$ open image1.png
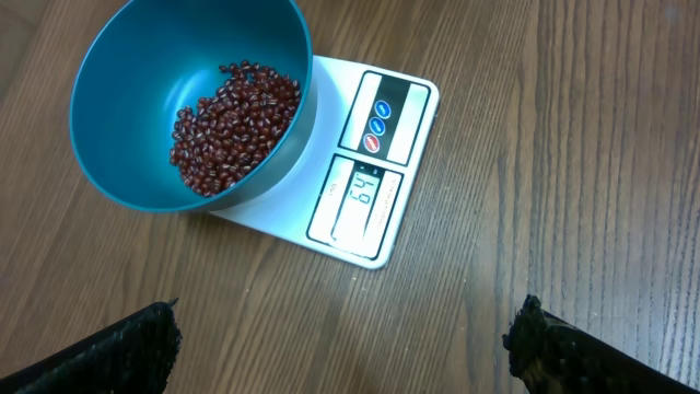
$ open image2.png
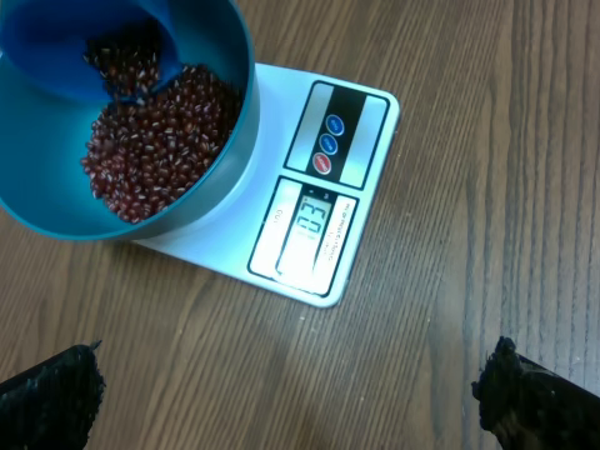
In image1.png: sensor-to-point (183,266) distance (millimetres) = 302
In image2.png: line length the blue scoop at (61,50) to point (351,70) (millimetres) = 196
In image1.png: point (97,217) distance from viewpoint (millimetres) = 334
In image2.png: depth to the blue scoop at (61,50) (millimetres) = 253
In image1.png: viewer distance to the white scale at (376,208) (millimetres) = 261
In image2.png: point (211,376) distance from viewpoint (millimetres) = 271
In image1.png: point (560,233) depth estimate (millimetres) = 246
